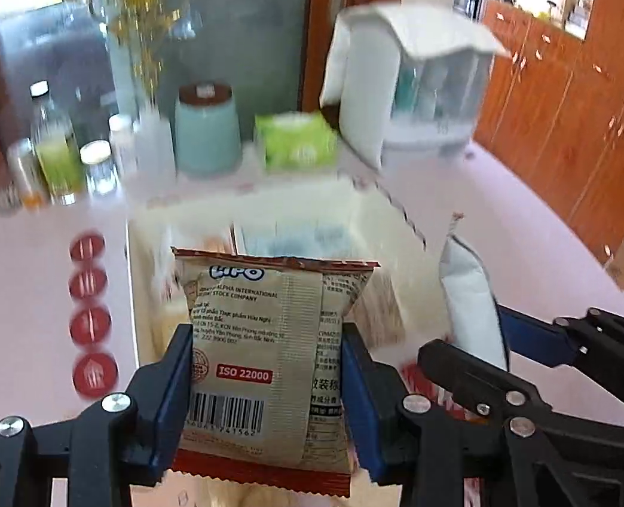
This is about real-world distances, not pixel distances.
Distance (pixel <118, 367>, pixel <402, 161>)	56.0 centimeters.
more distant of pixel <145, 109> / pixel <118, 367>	Pixel <145, 109>.
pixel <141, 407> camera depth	7.3 centimeters.
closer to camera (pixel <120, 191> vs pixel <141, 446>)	Pixel <141, 446>.
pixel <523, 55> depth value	158.8 centimeters.
